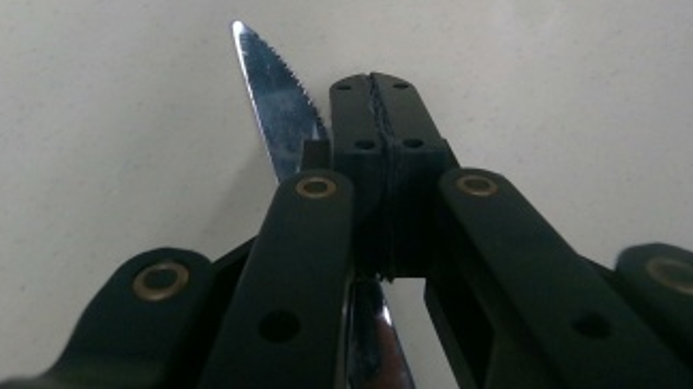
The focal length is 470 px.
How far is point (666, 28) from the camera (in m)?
0.124
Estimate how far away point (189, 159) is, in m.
0.108
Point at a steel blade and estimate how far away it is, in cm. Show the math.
Location: (289, 122)
Endpoints: (252, 103), (301, 86)
Size in pixels = √((301 − 252)² + (103 − 86)²) = 52 px
True size ≈ 1.2 cm
Depth = focal length × true size ÷ size in pixels = 470 × 1.2 ÷ 52 = 10.8 cm
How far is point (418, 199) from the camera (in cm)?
7.7
